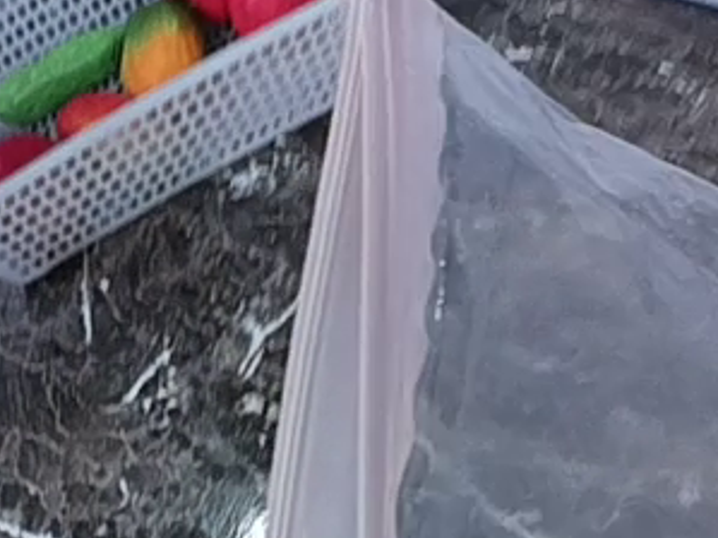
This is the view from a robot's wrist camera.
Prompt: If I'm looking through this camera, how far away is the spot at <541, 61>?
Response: about 517 mm

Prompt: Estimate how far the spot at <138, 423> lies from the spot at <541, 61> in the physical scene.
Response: about 335 mm

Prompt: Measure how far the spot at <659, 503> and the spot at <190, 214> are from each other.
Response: about 328 mm

